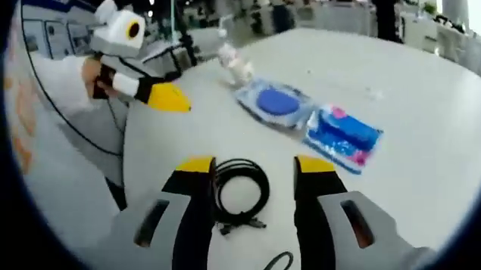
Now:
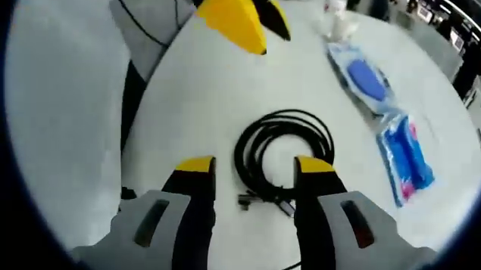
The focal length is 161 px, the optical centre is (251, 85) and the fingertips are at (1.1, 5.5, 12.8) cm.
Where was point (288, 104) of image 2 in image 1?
[223, 157]
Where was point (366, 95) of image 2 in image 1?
[280, 116]
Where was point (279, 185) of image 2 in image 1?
[238, 212]
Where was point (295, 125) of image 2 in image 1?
[233, 170]
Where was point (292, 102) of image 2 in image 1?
[224, 154]
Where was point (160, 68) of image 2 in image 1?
[126, 171]
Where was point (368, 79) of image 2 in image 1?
[278, 100]
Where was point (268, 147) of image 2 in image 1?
[222, 192]
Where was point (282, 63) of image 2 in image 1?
[204, 127]
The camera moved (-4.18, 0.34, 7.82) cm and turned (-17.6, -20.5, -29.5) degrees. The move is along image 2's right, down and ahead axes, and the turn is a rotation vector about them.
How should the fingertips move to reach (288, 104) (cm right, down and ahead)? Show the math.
In image 1: (223, 157)
Lens distortion: too large to triangulate
Estimated depth ≈ 22.0 cm
Right of the camera ≈ 5.3 cm
Down from the camera ≈ 2.7 cm
Offset = (right, down, depth) − fingertips = (5.3, 2.7, 22.0) − (1.1, 5.5, 12.8) = (4.2, -2.8, 9.2) cm
Is that point where the fingertips would close? no
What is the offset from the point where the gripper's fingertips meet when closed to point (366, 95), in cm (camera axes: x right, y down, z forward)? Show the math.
In image 1: (280, 116)
Lens distortion: too large to triangulate
Estimated depth ≈ 22.4 cm
Right of the camera ≈ 19.8 cm
Down from the camera ≈ 1.7 cm
Offset = (right, down, depth) − fingertips = (19.8, 1.7, 22.4) − (1.1, 5.5, 12.8) = (18.7, -3.8, 9.6) cm
Is that point where the fingertips would close? no
